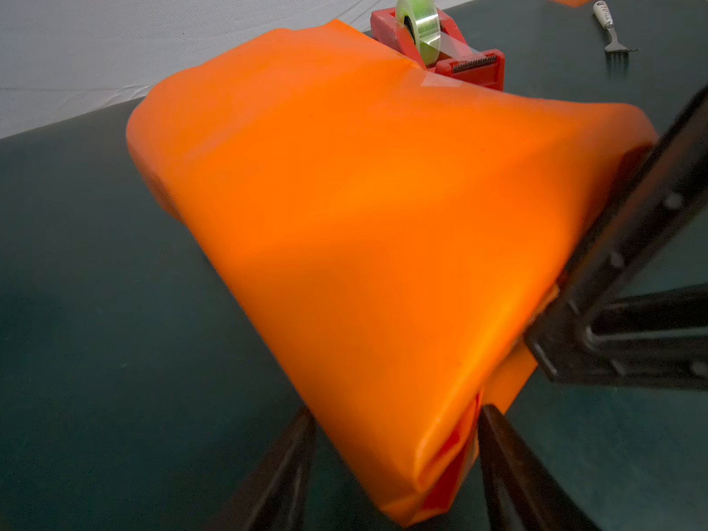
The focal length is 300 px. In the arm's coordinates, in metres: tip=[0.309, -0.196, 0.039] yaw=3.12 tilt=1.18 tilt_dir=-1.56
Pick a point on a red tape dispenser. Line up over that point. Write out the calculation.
Red tape dispenser: at (413, 28)
Where the gripper would land: (392, 429)
Gap right in the picture ≈ 0.020 m
Gap up in the picture ≈ 0.247 m
Picture right, in the arm's axes = (cos(yaw), sin(yaw)) = (cos(3.12), sin(3.12)) = (-1.000, 0.022)
Picture up, in the arm's axes = (-sin(yaw), cos(yaw)) = (-0.022, -1.000)
Move = gap right × picture right + gap up × picture up = 0.020 × (-1.000, 0.022) + 0.247 × (-0.022, -1.000) = (-0.025, -0.247) m
Goal = tip + move = (0.309, -0.196) + (-0.025, -0.247) = (0.284, -0.443) m
Length of the move = √((-0.025)² + (-0.247)²) = 0.248 m
Lined up before moving (within 0.02 m)? 0.248 ≥ 0.02, so no
